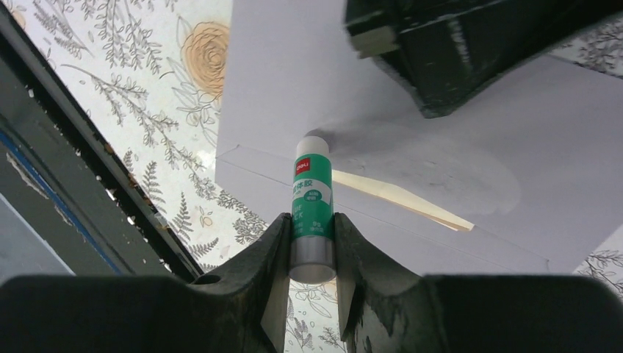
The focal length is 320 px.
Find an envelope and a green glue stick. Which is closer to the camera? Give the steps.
Envelope: at (513, 162), depth ~ 15.8 cm
Green glue stick: at (312, 248), depth ~ 12.5 cm
Comparison: 12.5 < 15.8
Answer: green glue stick
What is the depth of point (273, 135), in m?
0.188
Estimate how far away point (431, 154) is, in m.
0.168
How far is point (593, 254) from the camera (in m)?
0.169
